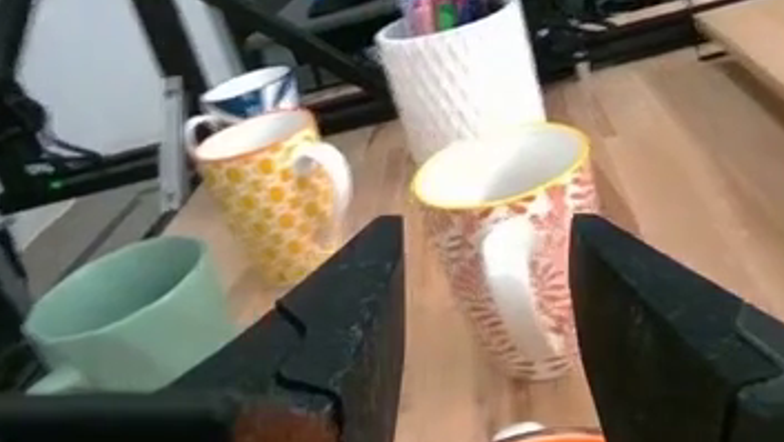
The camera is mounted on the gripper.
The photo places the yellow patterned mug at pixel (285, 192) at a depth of 47.5 centimeters.
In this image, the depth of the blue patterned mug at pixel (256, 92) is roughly 61.9 centimeters.
